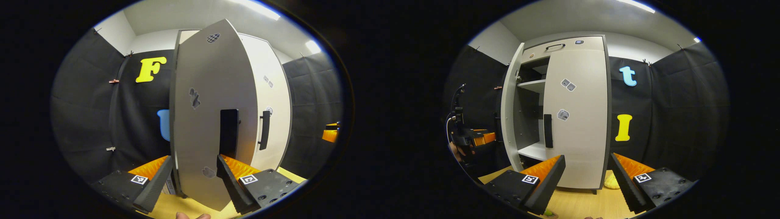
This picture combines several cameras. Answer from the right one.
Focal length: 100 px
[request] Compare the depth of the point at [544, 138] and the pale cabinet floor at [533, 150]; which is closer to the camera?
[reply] the point at [544, 138]
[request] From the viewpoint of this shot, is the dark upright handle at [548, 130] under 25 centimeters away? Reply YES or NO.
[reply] NO
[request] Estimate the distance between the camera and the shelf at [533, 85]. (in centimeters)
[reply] 48.6 centimeters
